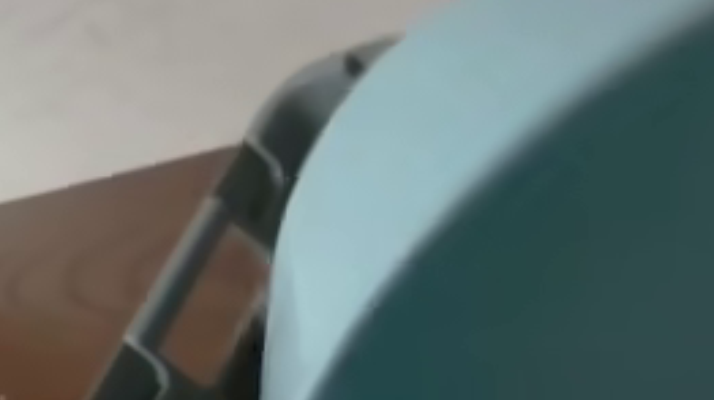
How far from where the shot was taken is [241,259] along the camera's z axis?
348 mm

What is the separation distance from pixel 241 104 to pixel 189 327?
257mm

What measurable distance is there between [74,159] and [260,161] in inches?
17.01

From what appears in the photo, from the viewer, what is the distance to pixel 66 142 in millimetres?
712

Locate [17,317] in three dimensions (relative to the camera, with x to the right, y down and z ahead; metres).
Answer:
(-0.265, 0.092, 0.664)

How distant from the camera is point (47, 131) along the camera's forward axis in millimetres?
708

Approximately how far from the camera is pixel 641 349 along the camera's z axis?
0.145m

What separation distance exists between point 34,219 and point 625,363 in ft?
2.411

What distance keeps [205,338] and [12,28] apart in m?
0.370

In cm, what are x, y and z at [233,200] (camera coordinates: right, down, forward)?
(-4.9, 0.0, 33.9)

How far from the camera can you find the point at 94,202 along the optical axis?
720 mm

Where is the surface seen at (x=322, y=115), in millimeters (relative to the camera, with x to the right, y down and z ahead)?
(-15, -34, 359)

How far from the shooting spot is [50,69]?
62.2 centimetres

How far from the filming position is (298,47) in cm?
49.0

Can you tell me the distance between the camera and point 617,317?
14.3 cm

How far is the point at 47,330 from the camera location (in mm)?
612
